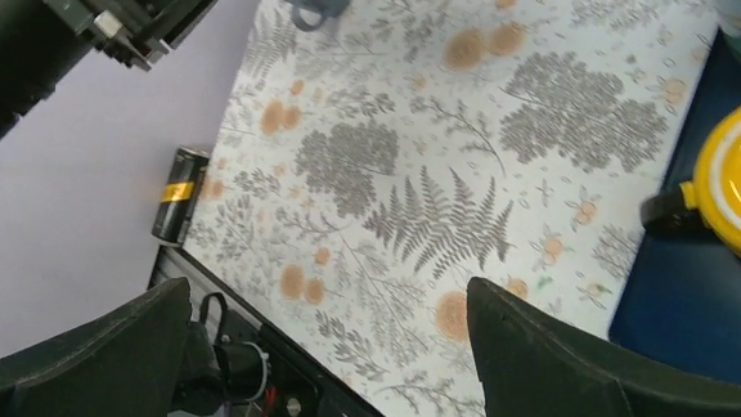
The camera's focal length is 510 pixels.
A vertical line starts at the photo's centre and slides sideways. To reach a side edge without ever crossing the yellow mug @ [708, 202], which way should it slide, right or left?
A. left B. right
A.

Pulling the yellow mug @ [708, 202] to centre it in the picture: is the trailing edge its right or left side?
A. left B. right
B.

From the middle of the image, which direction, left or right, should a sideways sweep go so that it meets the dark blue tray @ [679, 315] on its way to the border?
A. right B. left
A.

